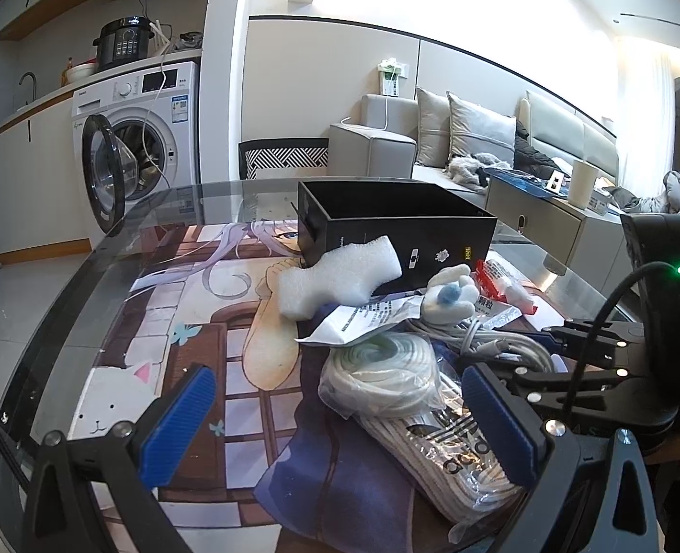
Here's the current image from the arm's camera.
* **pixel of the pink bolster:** Not in view
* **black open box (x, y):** x=399, y=230
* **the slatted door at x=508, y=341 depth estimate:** No slatted door in this image
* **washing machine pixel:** x=141, y=139
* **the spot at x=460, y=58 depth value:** 142.9cm
